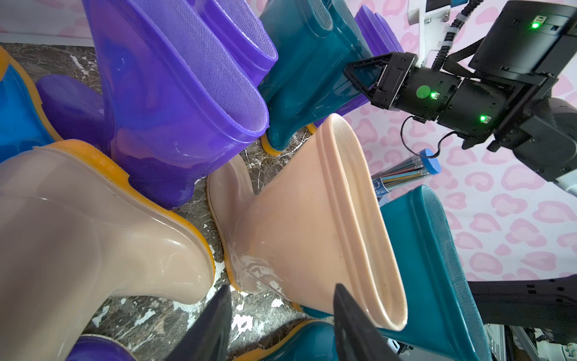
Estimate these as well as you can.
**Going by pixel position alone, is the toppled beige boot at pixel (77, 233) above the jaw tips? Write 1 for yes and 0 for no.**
1.

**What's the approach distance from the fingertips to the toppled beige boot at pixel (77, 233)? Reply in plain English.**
Roughly 66 mm.

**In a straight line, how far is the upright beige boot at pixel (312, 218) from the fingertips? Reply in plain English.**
About 91 mm.

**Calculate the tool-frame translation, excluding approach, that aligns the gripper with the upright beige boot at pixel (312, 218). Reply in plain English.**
It's 27 mm to the right and 22 mm down.

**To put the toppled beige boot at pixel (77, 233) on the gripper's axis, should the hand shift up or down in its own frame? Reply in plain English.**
It's down.

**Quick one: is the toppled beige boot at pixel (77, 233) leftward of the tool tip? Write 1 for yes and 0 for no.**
1

